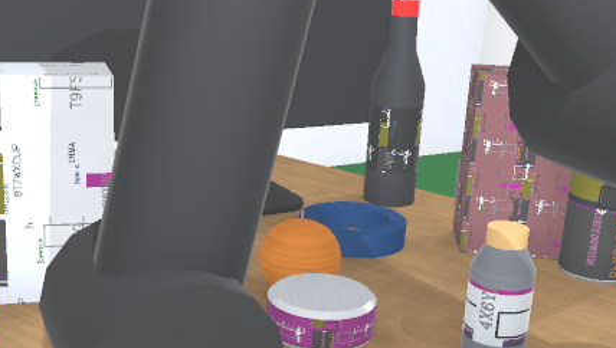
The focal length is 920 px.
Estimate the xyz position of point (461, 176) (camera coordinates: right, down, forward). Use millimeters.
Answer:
(157, 3, 955)

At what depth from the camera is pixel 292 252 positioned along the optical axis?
759 mm

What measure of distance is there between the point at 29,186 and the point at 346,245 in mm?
316

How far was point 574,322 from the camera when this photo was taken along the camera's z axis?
77.6 cm

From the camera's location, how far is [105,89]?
715mm

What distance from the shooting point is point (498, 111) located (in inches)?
34.94

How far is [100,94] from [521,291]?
353mm

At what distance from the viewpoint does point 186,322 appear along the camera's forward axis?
376mm

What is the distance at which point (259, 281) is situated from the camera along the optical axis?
82.0 cm

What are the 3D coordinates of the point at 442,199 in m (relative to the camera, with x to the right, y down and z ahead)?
(0.160, 0.030, 1.106)

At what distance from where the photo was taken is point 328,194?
109.6cm

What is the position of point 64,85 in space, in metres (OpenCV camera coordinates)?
(-0.189, -0.069, 0.704)

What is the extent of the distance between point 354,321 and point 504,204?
0.287 m

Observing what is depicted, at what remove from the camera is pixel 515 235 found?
2.205 feet

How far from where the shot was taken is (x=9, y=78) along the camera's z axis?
0.690 metres
